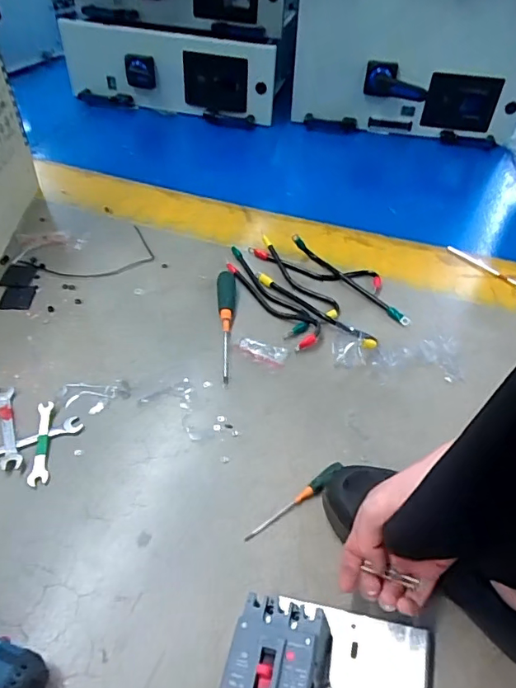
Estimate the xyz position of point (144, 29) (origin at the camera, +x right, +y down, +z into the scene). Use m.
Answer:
(-0.294, -0.816, 1.259)

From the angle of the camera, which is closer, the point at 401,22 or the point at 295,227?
the point at 295,227

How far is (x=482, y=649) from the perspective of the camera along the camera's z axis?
48.5cm

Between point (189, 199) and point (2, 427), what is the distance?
60.3 cm

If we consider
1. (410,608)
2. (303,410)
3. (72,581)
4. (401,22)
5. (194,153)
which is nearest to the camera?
(410,608)

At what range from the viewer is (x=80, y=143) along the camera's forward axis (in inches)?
53.88

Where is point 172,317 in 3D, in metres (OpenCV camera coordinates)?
(-0.141, -0.044, 0.800)

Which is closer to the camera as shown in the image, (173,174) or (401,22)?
(401,22)

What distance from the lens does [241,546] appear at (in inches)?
21.59

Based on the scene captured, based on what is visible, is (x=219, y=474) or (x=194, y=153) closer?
(x=219, y=474)

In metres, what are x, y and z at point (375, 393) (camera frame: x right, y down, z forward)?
(0.169, 0.071, 0.698)

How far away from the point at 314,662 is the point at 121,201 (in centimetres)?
90.0

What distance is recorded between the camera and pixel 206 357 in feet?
2.450

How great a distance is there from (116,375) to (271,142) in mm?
870

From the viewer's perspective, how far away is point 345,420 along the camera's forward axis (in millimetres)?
662

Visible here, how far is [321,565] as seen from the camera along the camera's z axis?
1.752 feet

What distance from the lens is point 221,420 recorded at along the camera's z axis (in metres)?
0.659

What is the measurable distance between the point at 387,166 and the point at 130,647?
1213 mm

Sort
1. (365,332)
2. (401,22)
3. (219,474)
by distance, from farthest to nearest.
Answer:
(401,22), (365,332), (219,474)

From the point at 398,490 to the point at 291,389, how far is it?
29.3 centimetres

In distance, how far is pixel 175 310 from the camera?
81.0 cm

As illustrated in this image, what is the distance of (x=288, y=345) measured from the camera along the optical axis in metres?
0.748

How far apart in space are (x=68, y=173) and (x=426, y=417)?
0.922m
